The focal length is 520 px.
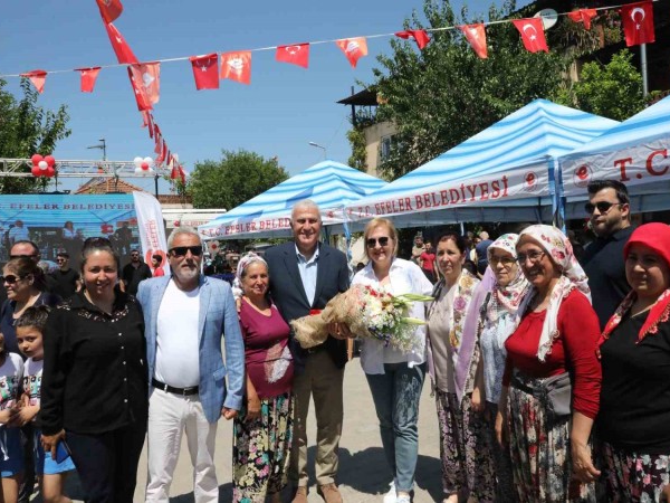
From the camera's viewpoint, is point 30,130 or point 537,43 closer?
point 537,43

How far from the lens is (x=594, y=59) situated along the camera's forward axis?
17.1 metres

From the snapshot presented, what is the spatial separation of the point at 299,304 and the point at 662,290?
2.30 meters

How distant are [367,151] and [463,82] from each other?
12943 millimetres

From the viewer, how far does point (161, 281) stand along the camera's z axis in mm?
3429

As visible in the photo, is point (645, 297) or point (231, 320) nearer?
point (645, 297)

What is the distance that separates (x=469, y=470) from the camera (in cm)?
348

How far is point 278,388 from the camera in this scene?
363 cm

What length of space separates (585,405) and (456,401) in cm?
140

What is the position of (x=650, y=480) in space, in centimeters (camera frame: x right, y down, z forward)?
(129, 93, 211)

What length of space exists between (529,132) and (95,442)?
5.20 m

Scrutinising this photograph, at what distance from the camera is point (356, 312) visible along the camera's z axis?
337 centimetres

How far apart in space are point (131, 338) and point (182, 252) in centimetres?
61

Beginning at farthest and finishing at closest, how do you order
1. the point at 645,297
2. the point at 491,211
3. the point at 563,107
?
the point at 491,211 > the point at 563,107 > the point at 645,297

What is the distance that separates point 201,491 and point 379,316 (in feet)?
5.43

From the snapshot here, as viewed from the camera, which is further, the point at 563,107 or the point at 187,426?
the point at 563,107

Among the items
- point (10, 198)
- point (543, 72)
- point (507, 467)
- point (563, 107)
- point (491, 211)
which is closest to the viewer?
point (507, 467)

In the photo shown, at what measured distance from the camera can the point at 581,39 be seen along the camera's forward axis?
673 inches

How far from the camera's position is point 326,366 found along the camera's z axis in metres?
3.88

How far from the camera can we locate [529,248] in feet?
8.32

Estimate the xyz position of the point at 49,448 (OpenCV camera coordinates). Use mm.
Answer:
(-1531, 1058, 2808)

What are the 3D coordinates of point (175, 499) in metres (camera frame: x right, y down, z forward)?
(-1.28, 2.00, 4.21)

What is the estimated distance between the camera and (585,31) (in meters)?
17.0
